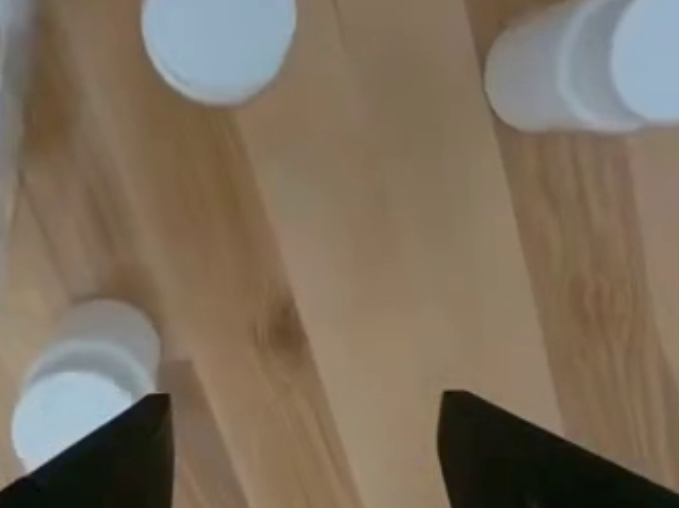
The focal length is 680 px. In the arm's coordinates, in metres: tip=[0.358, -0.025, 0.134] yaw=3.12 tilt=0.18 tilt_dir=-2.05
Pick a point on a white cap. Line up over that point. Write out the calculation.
White cap: at (217, 7)
Spot straight below the gripper: (251, 287)
Error right in the picture: about -0.014 m
Error up in the picture: about 0.080 m
Picture right, in the arm's axes = (cos(yaw), sin(yaw)) = (cos(3.12), sin(3.12)) = (-1.000, 0.022)
Picture up, in the arm's axes = (-sin(yaw), cos(yaw)) = (-0.022, -1.000)
Move = error right * picture right + error up * picture up = -0.014 * (-1.000, 0.022) + 0.080 * (-0.022, -1.000) = (0.012, -0.080) m
Target = tip + move = (0.358, -0.025) + (0.012, -0.080) = (0.370, -0.105) m
Distance to move = sqrt(0.012^2 + (-0.080)^2) = 0.081 m
Lined up before the move (within 0.02 m)? 0.081 >= 0.02, so no
